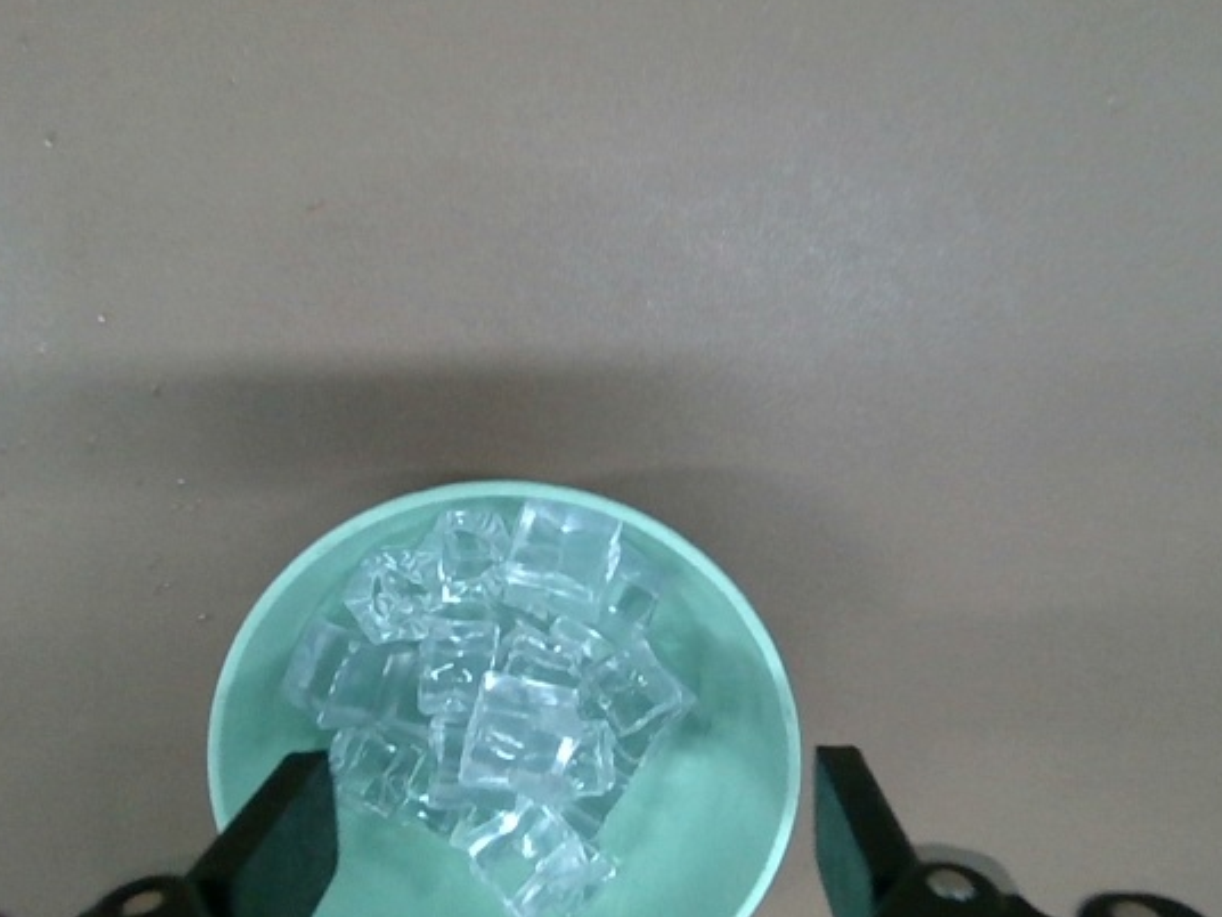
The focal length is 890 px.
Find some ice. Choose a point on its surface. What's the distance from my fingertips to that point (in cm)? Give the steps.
Where the fingertips would meet: pixel (574, 772), depth ≈ 16.4 cm
Ice: pixel (564, 555), depth ≈ 21.6 cm
Ahead = object depth - fingertip depth = 21.6 - 16.4 = 5.2 cm
Right of the fingertips ≈ -0.6 cm
Down from the fingertips ≈ -3.4 cm
Straight-line distance = √(ahead² + right² + down²) = √(5.2² + (-0.6)² + (-3.4)²) = 6.2 cm
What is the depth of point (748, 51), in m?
0.234
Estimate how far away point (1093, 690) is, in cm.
26.0
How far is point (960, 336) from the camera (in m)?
0.245
